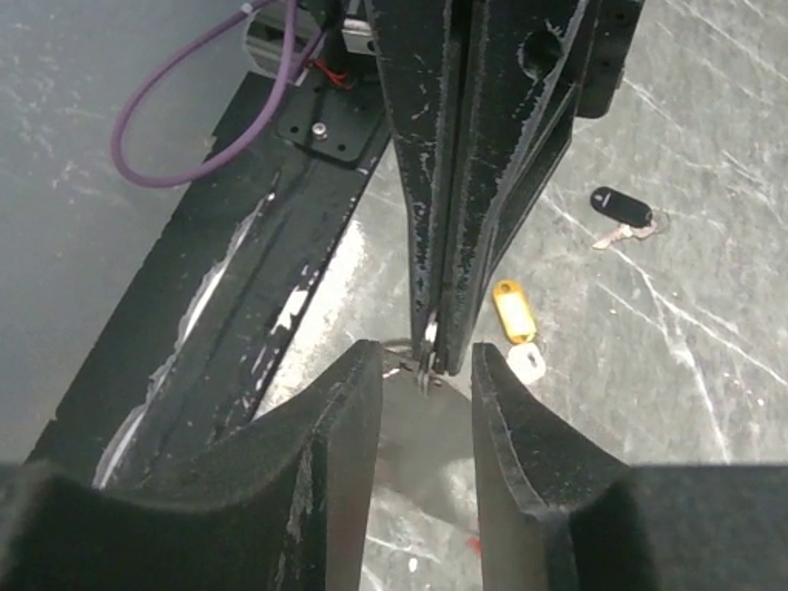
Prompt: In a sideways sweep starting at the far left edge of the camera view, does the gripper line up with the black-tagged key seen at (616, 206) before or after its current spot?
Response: after

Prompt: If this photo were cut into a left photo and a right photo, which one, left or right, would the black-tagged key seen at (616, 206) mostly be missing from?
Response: left

